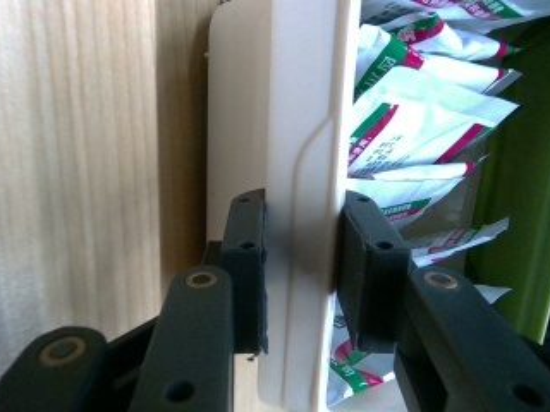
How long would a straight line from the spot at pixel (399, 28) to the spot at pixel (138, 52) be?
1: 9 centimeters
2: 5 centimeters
1
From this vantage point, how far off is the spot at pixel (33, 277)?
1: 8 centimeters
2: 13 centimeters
1
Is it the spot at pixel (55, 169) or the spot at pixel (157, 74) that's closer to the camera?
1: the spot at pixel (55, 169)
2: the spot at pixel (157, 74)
1
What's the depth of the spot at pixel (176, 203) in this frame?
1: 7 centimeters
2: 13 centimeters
2
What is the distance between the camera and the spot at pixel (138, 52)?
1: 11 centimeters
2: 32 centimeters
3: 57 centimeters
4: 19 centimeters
1
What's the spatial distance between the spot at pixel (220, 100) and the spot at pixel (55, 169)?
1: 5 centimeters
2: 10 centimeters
1
